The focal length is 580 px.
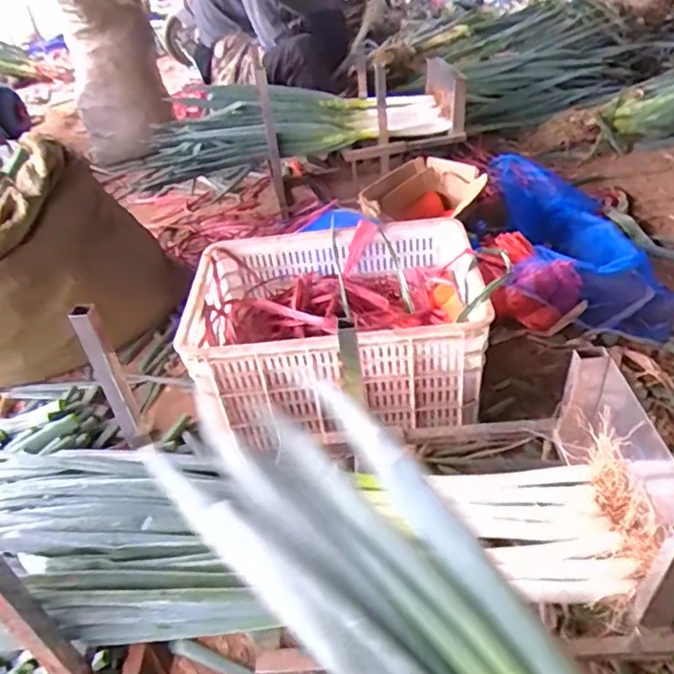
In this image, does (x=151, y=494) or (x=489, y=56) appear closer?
(x=151, y=494)

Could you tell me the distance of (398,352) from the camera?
936 millimetres

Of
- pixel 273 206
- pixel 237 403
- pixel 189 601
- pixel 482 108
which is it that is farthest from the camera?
pixel 482 108

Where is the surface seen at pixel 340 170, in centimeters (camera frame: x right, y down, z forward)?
(1.1, -54.2, 189.3)

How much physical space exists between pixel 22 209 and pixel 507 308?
103.3cm

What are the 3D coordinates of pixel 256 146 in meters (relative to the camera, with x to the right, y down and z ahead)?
(-0.220, -0.519, 1.584)

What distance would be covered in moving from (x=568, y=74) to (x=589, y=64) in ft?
0.303

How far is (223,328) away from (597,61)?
6.145 ft

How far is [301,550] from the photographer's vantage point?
1.294ft

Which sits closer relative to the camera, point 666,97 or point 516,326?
point 516,326

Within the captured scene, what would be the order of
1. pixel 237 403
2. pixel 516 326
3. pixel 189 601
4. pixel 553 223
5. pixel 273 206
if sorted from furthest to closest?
pixel 273 206, pixel 553 223, pixel 516 326, pixel 237 403, pixel 189 601

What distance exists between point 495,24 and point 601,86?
0.483 metres

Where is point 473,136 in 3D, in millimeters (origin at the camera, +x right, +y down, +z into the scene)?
(481, -707, 2056)

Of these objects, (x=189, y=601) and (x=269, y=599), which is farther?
(x=189, y=601)

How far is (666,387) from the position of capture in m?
1.132

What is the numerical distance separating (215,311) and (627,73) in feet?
7.224

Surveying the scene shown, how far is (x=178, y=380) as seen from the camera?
1.295 meters

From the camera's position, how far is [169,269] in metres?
1.520

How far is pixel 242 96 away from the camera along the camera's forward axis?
5.320ft

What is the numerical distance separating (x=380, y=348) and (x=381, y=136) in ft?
3.028

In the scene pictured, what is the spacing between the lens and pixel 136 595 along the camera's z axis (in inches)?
23.53

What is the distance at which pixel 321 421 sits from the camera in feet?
3.348

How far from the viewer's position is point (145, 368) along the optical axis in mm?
1331
